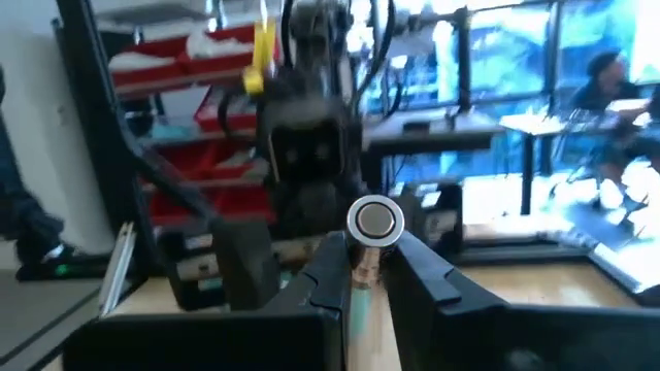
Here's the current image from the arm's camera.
Which object, the spot at 30,282 or the spot at 578,32, has more distance to the camera? The spot at 578,32.
Which object, the spot at 543,251 or the spot at 505,104, has more distance to the camera? The spot at 505,104.
Which object, the spot at 455,134 or the spot at 584,135, has more distance to the camera? The spot at 584,135.
distance camera the spot at 126,57 Around 213 cm.
The spot at 455,134 and the spot at 543,251: distance? Around 46 cm.
Find the distance between the spot at 578,32 and the spot at 126,57. Around 355 cm.
